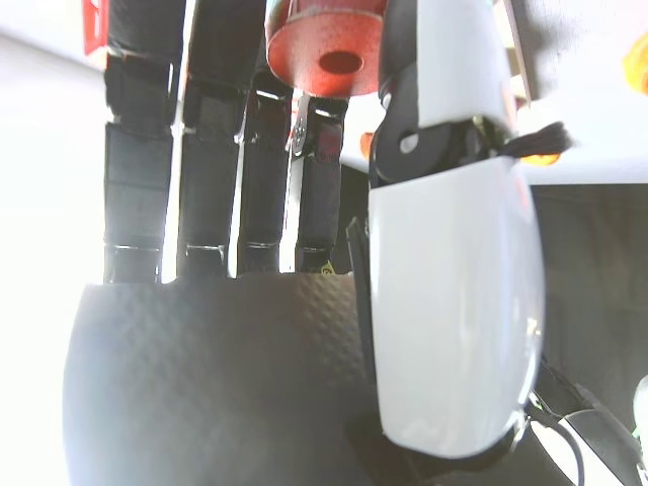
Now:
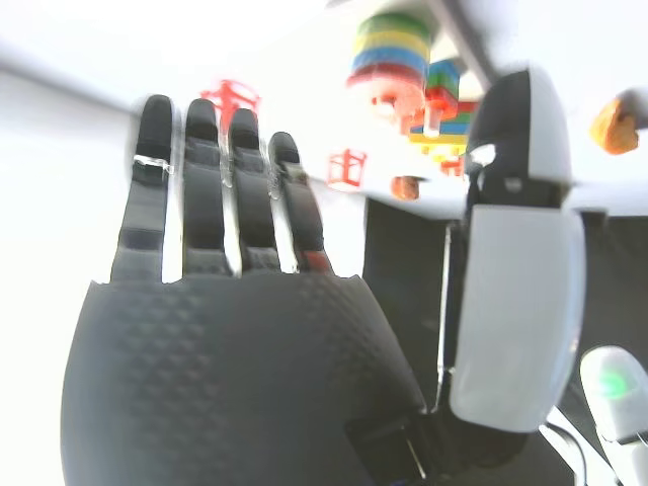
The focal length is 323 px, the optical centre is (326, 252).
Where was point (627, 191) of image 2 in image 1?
[624, 152]
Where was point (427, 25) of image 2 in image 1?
out of view
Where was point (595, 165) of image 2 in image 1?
[603, 117]
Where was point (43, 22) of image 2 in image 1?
out of view
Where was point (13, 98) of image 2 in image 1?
out of view
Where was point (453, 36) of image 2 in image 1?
out of view
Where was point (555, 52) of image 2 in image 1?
out of view
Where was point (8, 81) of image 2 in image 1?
out of view
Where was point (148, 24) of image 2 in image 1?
out of view
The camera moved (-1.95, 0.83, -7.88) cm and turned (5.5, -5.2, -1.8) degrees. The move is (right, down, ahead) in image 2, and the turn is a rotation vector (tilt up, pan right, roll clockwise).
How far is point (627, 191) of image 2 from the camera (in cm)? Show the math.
Match in image 1: (624, 152)
Lens distortion: too large to triangulate
Depth by eye ~ 42.2 cm
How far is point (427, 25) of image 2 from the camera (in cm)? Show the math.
Match in image 1: out of view, so can't triangulate
Depth by eye ~ 16.3 cm
